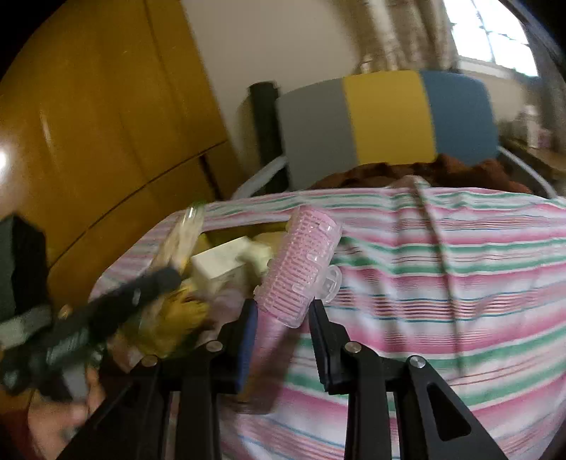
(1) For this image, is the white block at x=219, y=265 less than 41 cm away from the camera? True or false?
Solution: true
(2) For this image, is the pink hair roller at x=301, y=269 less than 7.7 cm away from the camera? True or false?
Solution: false
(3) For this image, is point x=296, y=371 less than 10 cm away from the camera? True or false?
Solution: false
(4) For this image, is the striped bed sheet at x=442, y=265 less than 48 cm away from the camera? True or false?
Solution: true
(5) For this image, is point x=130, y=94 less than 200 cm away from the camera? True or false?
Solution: true
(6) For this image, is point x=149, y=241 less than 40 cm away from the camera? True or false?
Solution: false
